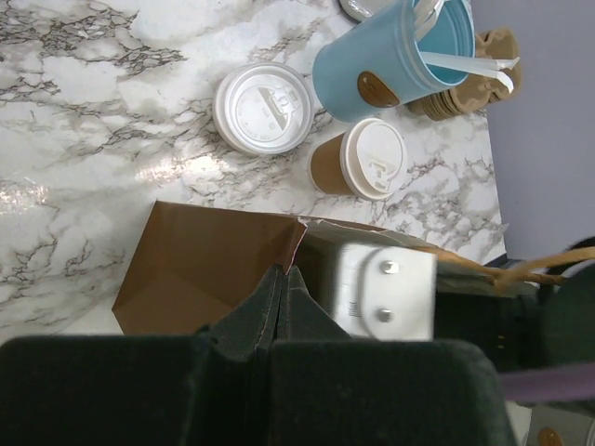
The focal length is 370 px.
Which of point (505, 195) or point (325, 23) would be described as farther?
point (505, 195)

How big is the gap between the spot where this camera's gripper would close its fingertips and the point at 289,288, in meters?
0.035

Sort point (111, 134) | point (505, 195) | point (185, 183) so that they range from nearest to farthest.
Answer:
point (111, 134)
point (185, 183)
point (505, 195)

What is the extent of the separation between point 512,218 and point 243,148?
613 millimetres

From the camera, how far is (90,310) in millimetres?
328

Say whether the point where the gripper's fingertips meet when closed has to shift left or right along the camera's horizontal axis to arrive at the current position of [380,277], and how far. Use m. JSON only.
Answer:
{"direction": "right", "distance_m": 0.040}

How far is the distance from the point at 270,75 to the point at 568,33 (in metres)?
0.540

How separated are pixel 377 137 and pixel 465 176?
33.2 centimetres

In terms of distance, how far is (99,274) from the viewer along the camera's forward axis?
1.087 ft

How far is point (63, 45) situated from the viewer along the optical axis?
31.6cm

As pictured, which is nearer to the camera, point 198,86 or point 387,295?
point 387,295

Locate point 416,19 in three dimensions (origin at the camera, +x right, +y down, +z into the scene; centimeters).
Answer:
(10.6, -18.9, 32.7)

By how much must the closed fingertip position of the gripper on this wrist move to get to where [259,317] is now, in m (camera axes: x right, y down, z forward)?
(-0.004, 0.003, -0.059)

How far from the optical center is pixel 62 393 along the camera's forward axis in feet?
0.100

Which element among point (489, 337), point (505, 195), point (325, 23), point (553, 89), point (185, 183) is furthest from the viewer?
point (505, 195)

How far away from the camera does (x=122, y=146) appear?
0.342 metres

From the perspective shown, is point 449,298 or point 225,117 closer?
point 449,298

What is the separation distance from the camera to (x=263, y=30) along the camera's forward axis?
42.4 cm

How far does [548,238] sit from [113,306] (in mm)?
746

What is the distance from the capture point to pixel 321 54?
1.499 ft

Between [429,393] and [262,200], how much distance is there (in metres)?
0.400

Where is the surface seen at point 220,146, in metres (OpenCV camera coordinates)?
(-0.086, -0.088, 0.396)

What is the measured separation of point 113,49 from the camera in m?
0.338

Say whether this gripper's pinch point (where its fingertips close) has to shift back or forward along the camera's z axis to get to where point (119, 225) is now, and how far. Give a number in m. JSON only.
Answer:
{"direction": "forward", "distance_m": 0.192}

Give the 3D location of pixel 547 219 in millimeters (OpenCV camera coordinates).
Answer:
(471, -15, 687)

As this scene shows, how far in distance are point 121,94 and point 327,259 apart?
0.295m

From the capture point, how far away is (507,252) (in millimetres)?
766
